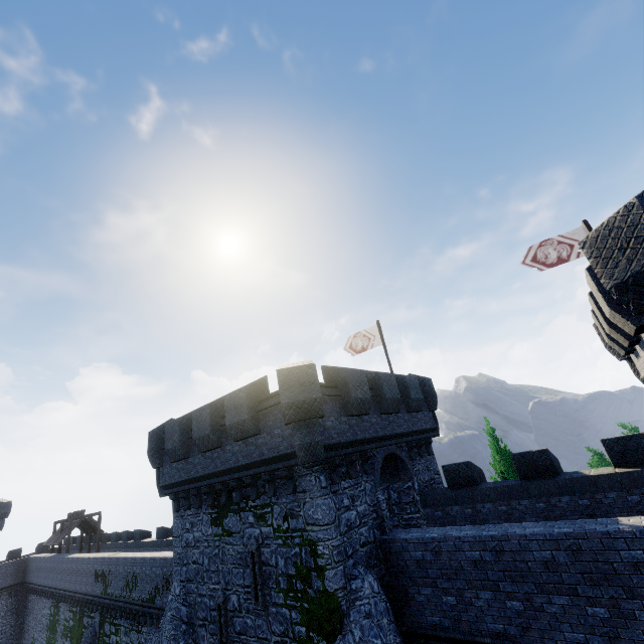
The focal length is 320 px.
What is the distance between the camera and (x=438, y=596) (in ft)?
32.9

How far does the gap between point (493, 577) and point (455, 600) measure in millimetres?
1499

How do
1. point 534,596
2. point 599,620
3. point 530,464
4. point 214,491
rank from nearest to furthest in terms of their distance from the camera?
point 599,620 → point 534,596 → point 530,464 → point 214,491

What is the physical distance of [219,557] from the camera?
12.8 metres

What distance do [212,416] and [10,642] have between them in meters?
51.8

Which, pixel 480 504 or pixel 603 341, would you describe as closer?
pixel 480 504

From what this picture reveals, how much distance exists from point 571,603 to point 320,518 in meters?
6.69

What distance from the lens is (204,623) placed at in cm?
1270

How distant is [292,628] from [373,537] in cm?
362

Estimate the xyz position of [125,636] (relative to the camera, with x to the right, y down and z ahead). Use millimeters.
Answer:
(-13737, 21957, 22484)

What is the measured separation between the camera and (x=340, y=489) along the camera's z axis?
1117 centimetres

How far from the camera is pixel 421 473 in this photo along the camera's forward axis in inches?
614

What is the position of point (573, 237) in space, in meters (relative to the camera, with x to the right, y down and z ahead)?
(11.32, -3.79, 14.52)

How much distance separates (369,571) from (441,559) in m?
2.34

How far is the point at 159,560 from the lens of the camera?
805 inches

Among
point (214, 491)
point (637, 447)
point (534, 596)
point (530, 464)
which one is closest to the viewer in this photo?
point (534, 596)

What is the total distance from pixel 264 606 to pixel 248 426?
19.3 feet

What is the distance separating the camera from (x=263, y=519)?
38.2 feet

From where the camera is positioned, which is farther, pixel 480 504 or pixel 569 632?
pixel 480 504

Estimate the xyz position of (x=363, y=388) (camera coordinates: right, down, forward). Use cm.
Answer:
(168, 270, 1298)

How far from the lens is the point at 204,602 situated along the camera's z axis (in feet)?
42.4

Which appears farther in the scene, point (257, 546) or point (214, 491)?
point (214, 491)

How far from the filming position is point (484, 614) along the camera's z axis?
9180 millimetres
